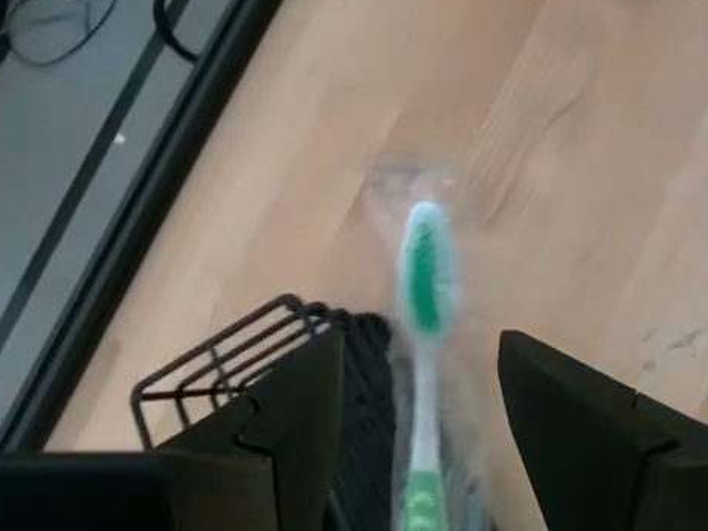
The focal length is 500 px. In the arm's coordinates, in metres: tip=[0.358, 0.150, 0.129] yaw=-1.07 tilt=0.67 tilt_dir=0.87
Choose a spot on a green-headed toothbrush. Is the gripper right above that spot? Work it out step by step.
Green-headed toothbrush: pixel (423, 348)
Spot straight below the gripper: (473, 372)
Offset right in the image ~ -0.024 m
Offset up in the image ~ 0.012 m
Image right, in the arm's axes = (cos(yaw), sin(yaw)) = (cos(-1.07), sin(-1.07)) = (0.480, -0.877)
Image up, in the arm's axes = (-sin(yaw), cos(yaw)) = (0.877, 0.480)
Move = offset right * image right + offset up * image up = -0.024 * (0.480, -0.877) + 0.012 * (0.877, 0.480) = (-0.001, 0.027) m
New position = tip + move = (0.358, 0.150) + (-0.001, 0.027) = (0.357, 0.177) m
Length of the move = sqrt((-0.001)**2 + 0.027**2) = 0.027 m
Lined up (within 0.02 m)? 0.027 >= 0.02, so no
